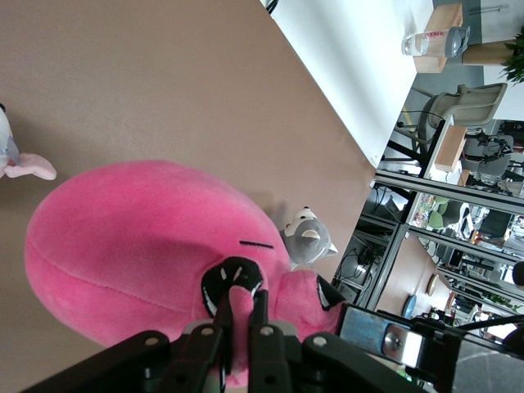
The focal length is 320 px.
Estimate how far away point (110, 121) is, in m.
0.460
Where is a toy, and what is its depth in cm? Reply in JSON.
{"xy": [148, 237], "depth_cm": 18.1}
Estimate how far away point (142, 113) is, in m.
0.491
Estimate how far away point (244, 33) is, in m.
0.591
